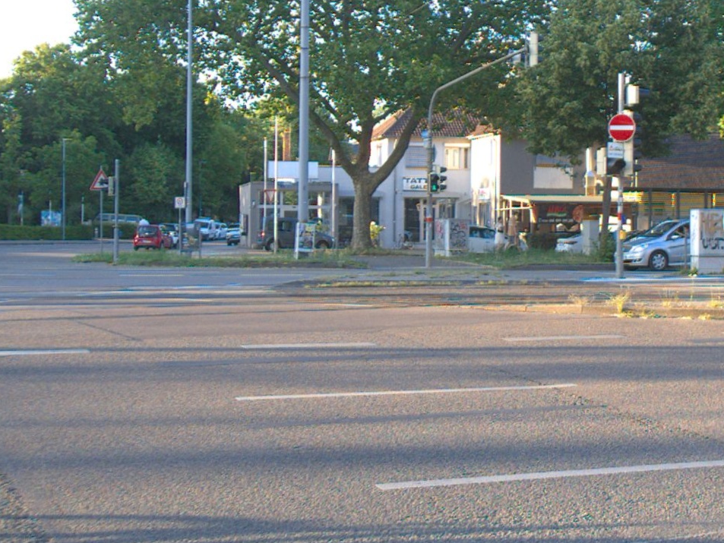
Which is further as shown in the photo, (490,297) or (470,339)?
(490,297)

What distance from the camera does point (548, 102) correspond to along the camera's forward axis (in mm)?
40251

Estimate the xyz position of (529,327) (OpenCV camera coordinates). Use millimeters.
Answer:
(1784, 574, 13071)

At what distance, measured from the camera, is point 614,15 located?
38.2 m

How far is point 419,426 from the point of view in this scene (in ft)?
25.1

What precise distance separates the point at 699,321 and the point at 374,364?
5437 mm

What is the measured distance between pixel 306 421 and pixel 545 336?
17.0ft

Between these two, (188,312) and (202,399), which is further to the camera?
(188,312)

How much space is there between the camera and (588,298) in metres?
16.6

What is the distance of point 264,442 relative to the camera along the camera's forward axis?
7155 mm

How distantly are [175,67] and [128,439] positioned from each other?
139 ft

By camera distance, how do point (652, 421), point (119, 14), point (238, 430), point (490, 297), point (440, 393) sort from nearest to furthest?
point (238, 430)
point (652, 421)
point (440, 393)
point (490, 297)
point (119, 14)

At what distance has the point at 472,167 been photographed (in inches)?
3042

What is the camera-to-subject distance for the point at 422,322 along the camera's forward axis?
1356 cm

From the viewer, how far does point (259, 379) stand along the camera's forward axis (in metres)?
9.40

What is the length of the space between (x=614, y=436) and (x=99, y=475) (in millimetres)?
3049

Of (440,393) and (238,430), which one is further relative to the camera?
(440,393)

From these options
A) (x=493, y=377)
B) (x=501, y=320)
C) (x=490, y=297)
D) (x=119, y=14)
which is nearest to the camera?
(x=493, y=377)

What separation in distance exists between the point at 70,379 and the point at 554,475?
4237mm

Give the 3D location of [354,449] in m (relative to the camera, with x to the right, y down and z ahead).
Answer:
(-0.04, 0.95, 6.91)

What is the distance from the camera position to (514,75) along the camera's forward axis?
4638cm

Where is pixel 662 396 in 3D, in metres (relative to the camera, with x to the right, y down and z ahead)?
(2.20, 0.87, 8.95)

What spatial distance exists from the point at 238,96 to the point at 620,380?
44.5m
